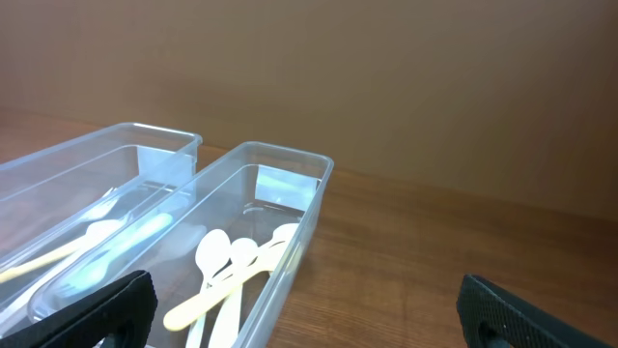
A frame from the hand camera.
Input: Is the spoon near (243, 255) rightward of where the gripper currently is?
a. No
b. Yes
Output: a. No
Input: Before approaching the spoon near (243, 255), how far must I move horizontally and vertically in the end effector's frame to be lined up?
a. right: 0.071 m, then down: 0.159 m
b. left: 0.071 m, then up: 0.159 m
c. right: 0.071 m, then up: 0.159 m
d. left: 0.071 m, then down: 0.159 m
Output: d. left: 0.071 m, then down: 0.159 m
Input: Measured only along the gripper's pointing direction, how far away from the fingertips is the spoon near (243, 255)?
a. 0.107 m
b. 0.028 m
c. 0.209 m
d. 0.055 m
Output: c. 0.209 m
